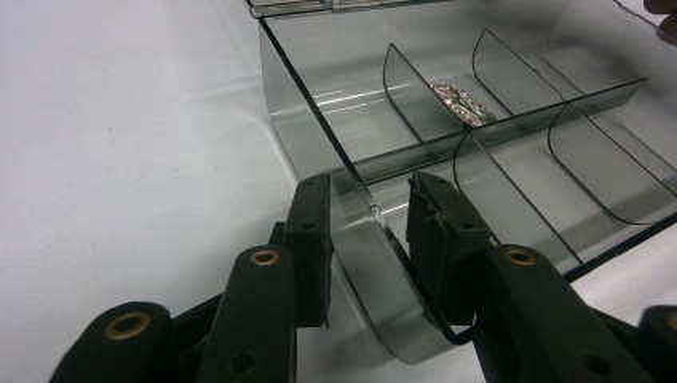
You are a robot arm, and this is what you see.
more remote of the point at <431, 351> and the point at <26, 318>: The point at <26, 318>.
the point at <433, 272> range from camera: 8 centimetres.
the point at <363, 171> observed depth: 13 centimetres.
